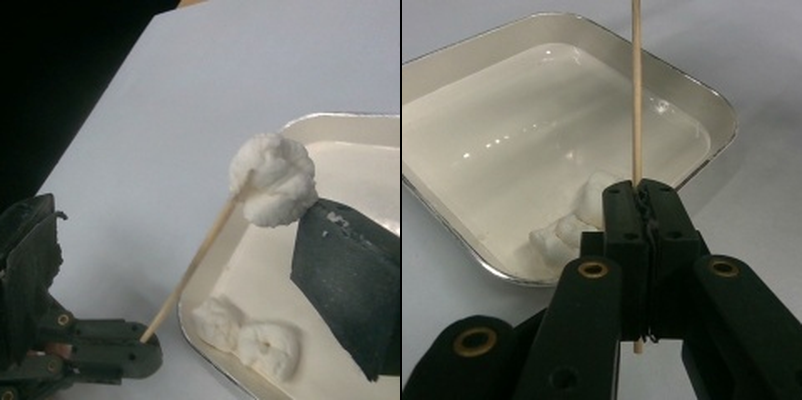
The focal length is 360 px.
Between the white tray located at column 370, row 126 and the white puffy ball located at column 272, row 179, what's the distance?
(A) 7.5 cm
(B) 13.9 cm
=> B
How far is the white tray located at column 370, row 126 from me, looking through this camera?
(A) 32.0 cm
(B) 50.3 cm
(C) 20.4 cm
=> C
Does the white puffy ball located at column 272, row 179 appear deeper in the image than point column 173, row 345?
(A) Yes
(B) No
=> B
